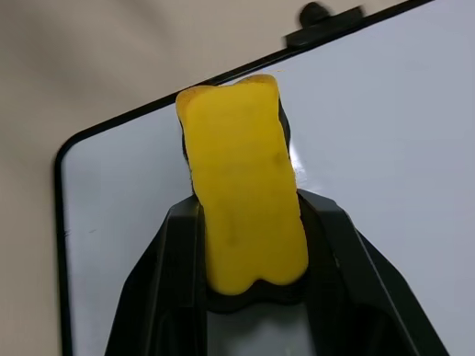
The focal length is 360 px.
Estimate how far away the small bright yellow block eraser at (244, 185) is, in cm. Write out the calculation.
Real size ≈ 2.5 cm
Endpoints: (196, 194), (294, 176)
Size in pixels = √((294 − 196)² + (194 − 176)²) = 100 px
Distance from the camera = focal length × real size / size in pixels = 360 × 2.5 / 100 = 9.0 cm
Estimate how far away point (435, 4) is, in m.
0.12
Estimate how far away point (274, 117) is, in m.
0.10
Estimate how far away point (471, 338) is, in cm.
8.0
